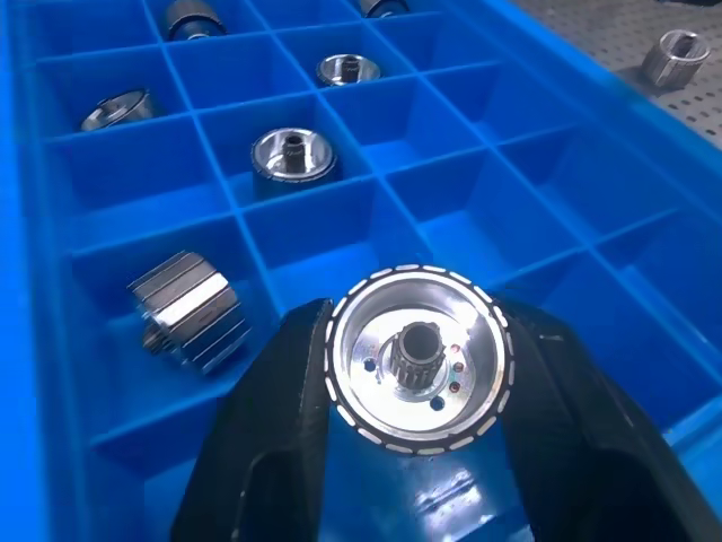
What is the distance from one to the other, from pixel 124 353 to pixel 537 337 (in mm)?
124

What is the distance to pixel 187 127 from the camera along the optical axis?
0.549 ft

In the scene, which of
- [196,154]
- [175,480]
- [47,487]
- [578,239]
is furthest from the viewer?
[196,154]

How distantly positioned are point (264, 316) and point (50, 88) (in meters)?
0.14

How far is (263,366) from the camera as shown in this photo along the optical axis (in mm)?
76

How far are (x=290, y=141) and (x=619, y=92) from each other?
0.14 metres

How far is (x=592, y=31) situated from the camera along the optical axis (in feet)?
1.19

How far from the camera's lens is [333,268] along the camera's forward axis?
0.17m

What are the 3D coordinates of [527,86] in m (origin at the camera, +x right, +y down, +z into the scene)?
(0.079, -0.092, 0.208)

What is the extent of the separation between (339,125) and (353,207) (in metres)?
0.04

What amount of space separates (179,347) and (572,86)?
0.616 feet

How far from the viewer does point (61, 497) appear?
0.07 meters

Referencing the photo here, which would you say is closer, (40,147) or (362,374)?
(362,374)

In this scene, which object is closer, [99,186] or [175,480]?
[175,480]

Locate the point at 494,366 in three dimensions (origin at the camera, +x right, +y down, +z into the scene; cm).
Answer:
(2.7, 1.8, 8.8)

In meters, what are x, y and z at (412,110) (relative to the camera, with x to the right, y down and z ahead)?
(0.024, -0.081, 0.211)

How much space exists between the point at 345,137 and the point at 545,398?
12.8 centimetres

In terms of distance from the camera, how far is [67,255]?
0.12 metres

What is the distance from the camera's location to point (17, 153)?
11.8 centimetres

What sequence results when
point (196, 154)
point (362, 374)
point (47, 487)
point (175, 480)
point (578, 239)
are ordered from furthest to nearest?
1. point (196, 154)
2. point (578, 239)
3. point (175, 480)
4. point (362, 374)
5. point (47, 487)

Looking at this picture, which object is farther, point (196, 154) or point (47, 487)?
point (196, 154)

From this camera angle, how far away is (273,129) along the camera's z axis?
186mm

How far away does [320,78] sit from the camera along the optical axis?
0.21m
